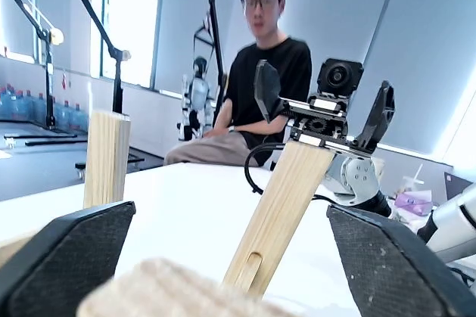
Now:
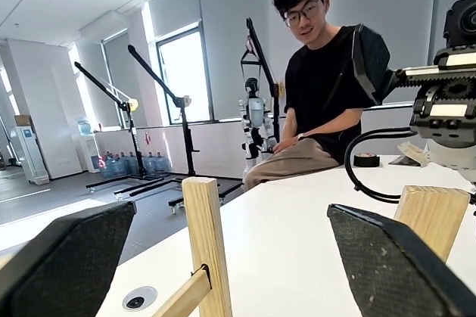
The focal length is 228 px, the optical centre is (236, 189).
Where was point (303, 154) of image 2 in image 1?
[229, 146]
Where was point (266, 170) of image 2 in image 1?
[190, 152]
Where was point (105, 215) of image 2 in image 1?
on the gripper
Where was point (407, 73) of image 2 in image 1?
moved
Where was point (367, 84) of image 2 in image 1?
moved
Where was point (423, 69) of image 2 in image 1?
moved
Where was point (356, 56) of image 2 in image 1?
moved
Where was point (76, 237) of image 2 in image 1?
on the gripper
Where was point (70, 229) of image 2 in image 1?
on the gripper
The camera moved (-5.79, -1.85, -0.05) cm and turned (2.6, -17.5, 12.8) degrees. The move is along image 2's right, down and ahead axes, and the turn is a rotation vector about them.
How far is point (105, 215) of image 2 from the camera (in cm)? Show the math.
Match in image 1: it moves with the camera, so can't triangulate
Depth ≈ 7.7 cm
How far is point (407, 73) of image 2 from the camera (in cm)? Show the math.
Match in image 1: it moved, so can't triangulate
Depth ≈ 19.2 cm
